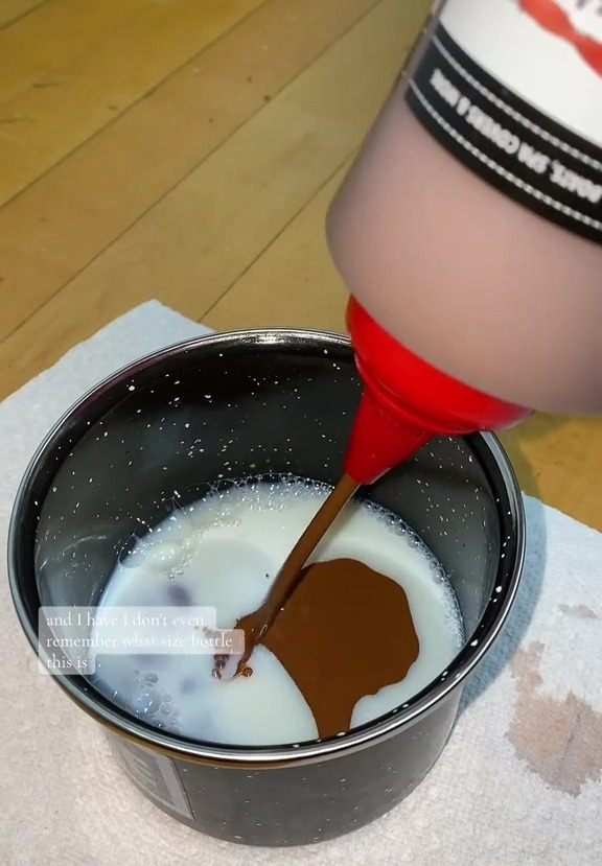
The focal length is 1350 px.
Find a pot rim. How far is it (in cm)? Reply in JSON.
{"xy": [292, 750], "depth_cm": 28.4}
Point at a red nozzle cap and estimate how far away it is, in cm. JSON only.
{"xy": [408, 402], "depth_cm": 26.7}
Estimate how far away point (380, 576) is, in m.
0.386
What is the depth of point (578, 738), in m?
0.366
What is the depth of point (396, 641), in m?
0.368
